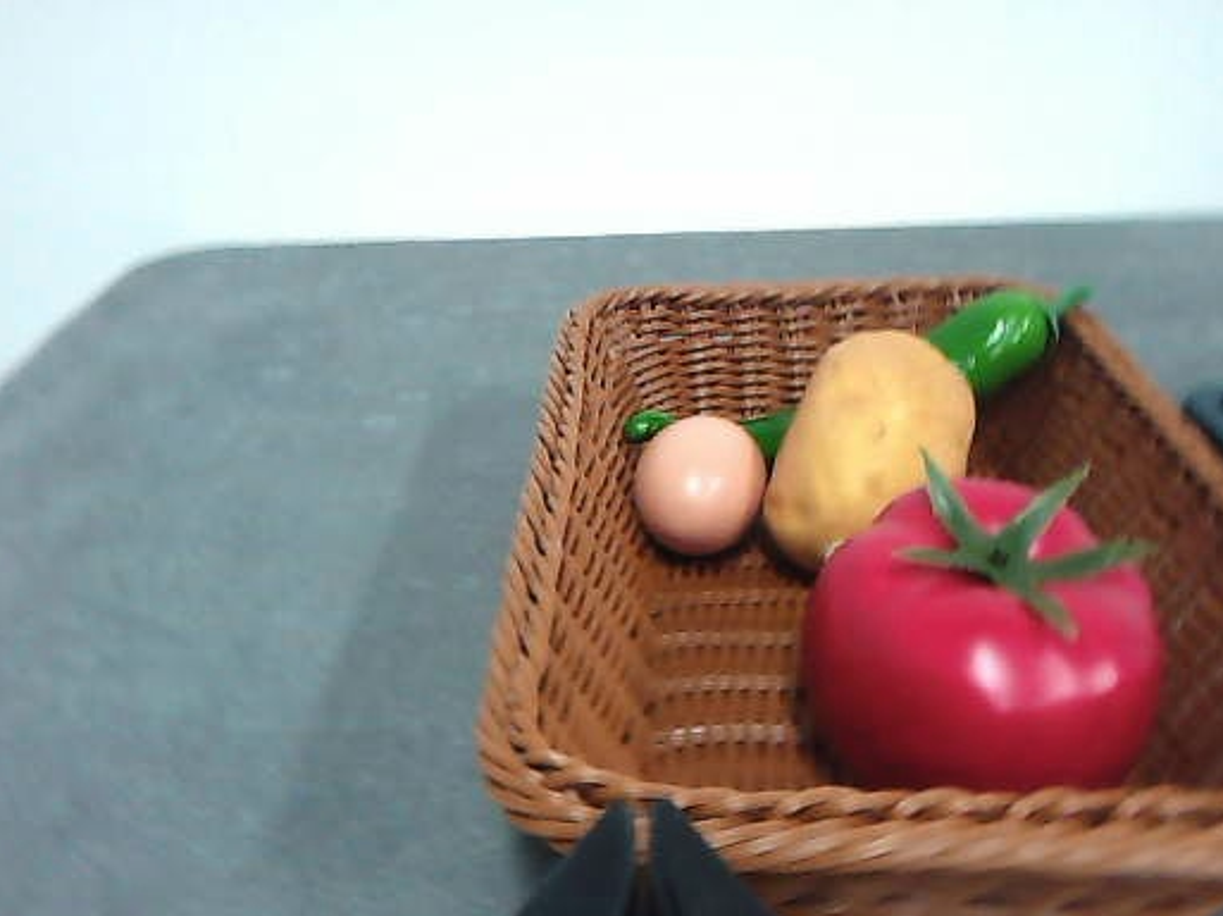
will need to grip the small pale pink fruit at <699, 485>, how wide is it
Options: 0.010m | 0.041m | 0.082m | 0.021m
0.041m
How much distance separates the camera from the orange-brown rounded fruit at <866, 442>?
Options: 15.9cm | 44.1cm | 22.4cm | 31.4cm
31.4cm
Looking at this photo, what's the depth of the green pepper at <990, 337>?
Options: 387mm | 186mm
387mm
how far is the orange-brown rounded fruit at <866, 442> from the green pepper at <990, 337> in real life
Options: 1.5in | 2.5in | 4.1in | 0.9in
4.1in
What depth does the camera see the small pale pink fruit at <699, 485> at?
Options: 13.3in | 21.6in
13.3in
